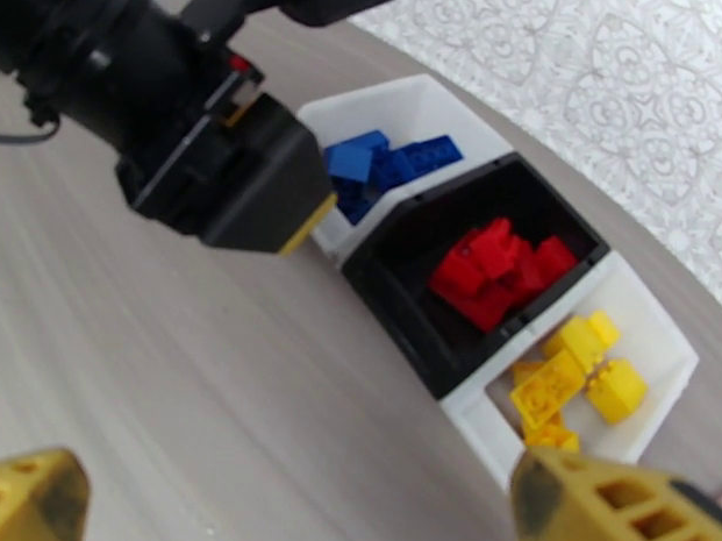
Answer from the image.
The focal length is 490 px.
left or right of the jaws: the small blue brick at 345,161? right
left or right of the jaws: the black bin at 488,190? right
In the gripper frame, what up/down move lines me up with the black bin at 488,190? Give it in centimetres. 4.9 down
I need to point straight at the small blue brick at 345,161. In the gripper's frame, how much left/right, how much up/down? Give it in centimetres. 3.1 right and 3.1 down
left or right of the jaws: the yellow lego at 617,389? right
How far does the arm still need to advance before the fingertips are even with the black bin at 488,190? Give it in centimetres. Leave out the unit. 30.3
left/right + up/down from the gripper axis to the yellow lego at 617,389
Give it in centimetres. 24.0 right and 15.1 down
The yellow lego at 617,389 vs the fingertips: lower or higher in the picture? Higher
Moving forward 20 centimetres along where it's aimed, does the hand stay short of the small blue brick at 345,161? Yes
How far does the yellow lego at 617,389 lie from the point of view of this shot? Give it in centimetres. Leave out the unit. 30.0
